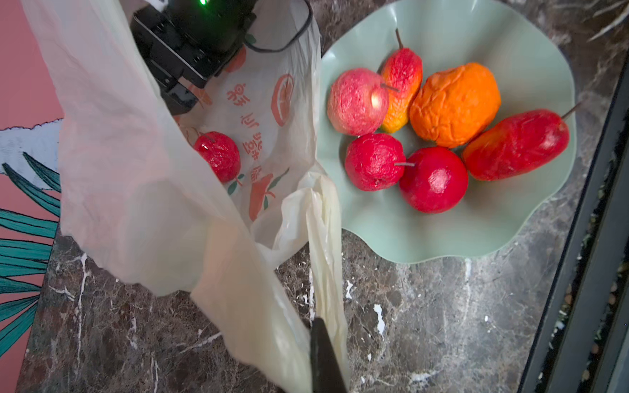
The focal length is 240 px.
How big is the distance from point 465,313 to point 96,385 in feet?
1.817

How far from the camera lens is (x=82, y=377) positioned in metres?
0.394

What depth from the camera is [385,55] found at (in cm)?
25.0

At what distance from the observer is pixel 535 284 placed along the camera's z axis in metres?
0.238

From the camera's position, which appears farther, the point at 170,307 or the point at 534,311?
the point at 170,307

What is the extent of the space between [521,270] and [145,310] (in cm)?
49.0

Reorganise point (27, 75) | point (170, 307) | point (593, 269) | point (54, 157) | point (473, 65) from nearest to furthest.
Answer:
1. point (473, 65)
2. point (593, 269)
3. point (170, 307)
4. point (27, 75)
5. point (54, 157)

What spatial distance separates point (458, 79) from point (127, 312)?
0.519 metres

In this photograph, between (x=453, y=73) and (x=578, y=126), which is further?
(x=578, y=126)

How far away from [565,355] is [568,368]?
1.0 cm

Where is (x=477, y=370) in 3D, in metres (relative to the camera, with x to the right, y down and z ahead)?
(0.165, 0.165, 0.247)

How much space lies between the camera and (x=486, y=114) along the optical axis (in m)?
0.203

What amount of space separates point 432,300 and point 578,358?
0.127m

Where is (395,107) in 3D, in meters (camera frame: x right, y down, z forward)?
(0.082, -0.085, 0.244)

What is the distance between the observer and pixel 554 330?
0.233 m

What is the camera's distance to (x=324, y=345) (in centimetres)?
7.8

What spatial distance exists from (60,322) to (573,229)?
0.736m

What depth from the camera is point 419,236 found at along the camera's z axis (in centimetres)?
22.6

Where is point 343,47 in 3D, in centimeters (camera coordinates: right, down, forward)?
(2.9, -13.8, 23.8)

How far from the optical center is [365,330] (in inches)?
10.89

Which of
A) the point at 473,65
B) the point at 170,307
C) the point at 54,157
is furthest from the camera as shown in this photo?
the point at 54,157

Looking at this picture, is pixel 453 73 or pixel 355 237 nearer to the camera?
pixel 453 73

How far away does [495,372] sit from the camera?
243 millimetres
